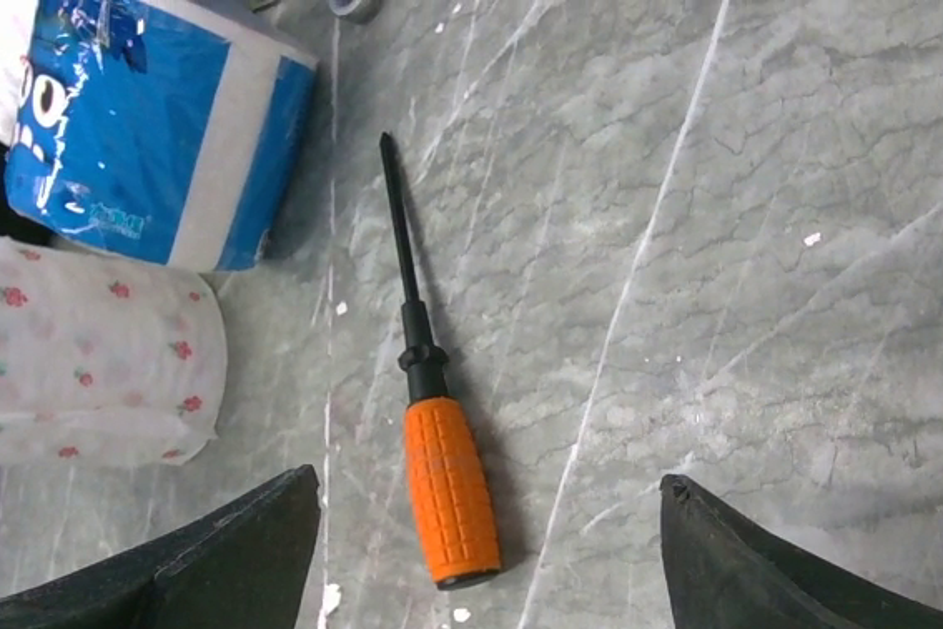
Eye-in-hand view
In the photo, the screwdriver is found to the left of the gripper.
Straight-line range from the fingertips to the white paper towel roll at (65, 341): 0.27 meters.
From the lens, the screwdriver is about 0.24 meters away.
